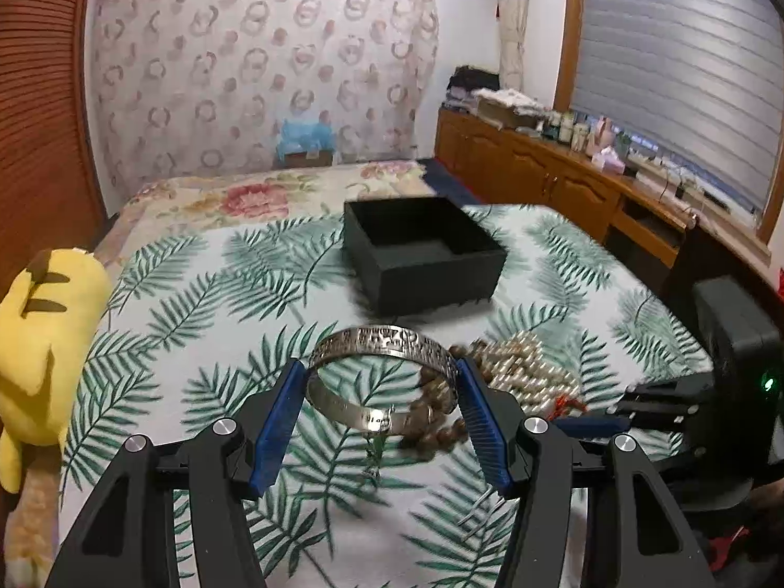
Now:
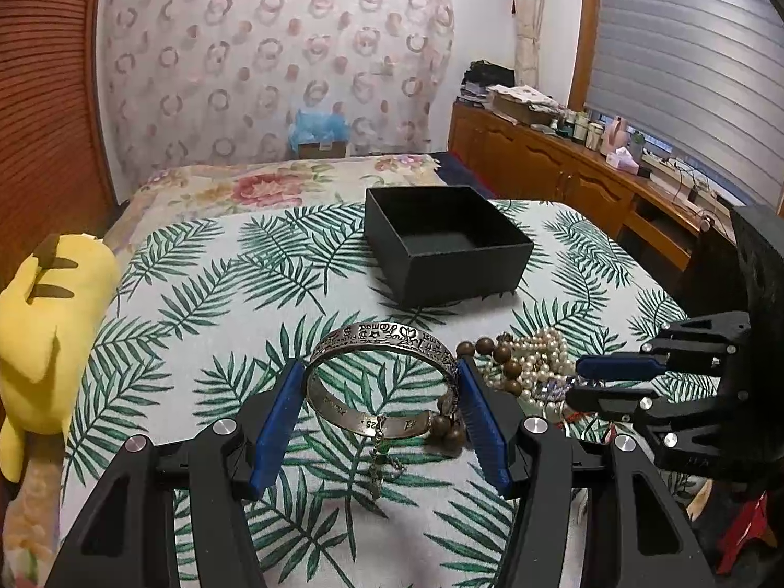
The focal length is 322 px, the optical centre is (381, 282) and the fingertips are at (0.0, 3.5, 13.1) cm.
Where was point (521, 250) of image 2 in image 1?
[496, 257]
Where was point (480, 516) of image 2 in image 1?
[453, 517]
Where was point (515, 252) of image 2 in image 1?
[491, 260]
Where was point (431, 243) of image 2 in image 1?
[407, 253]
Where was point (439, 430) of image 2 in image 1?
[412, 434]
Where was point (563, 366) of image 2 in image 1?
[538, 369]
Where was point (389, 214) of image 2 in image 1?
[367, 226]
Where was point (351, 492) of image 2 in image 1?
[328, 494]
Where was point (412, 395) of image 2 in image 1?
[387, 401]
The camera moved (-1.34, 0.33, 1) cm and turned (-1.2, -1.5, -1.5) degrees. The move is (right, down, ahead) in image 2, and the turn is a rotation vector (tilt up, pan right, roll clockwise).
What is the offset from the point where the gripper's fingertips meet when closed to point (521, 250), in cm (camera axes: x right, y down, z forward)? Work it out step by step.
In image 1: (496, 257)
Lens distortion: too large to triangulate
Estimated depth ≈ 27.1 cm
Right of the camera ≈ 12.7 cm
Down from the camera ≈ -2.9 cm
From the fingertips = (right, down, depth) - fingertips = (12.7, -2.9, 27.1) - (0.0, 3.5, 13.1) = (12.7, -6.4, 14.0) cm
Between the fingers? no
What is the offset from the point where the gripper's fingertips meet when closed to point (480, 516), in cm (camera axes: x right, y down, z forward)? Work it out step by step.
In image 1: (453, 517)
Lens distortion: too large to triangulate
Estimated depth ≈ 14.3 cm
Right of the camera ≈ 5.7 cm
Down from the camera ≈ 13.5 cm
From the fingertips = (right, down, depth) - fingertips = (5.7, 13.5, 14.3) - (0.0, 3.5, 13.1) = (5.7, 10.0, 1.2) cm
Between the fingers? no
